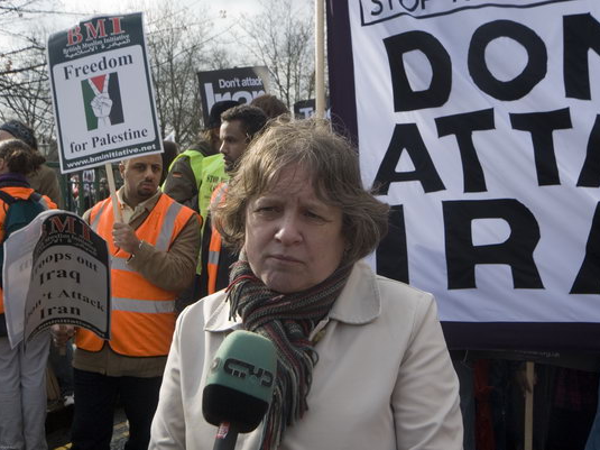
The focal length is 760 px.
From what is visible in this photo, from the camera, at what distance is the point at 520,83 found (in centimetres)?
294

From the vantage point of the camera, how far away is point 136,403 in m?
3.94

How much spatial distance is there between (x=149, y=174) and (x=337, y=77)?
4.44 feet

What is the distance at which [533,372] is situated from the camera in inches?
134

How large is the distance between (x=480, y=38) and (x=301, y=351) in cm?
178

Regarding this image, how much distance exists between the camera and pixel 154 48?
26.0 meters

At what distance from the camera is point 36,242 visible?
3820 mm

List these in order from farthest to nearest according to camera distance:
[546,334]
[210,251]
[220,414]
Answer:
[210,251]
[546,334]
[220,414]

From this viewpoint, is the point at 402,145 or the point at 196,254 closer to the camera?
the point at 402,145

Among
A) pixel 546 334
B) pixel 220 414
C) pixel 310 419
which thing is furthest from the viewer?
pixel 546 334

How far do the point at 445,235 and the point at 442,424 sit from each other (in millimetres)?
1435

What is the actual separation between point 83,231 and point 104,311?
0.41 m

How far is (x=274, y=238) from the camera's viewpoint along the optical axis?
6.00ft

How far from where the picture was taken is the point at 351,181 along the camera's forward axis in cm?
188

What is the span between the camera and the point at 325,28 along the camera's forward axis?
3.41 meters

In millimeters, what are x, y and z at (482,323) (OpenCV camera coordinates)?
(723, 390, 2978)

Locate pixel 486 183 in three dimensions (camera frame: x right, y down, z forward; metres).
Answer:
(0.74, -0.16, 2.98)

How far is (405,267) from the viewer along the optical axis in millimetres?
3118

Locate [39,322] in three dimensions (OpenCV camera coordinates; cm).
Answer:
(-131, 49, 384)

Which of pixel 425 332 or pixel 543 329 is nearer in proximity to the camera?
pixel 425 332

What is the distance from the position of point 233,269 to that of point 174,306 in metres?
2.10

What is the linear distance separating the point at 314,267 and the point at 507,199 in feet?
4.48

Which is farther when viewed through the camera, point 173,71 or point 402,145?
point 173,71
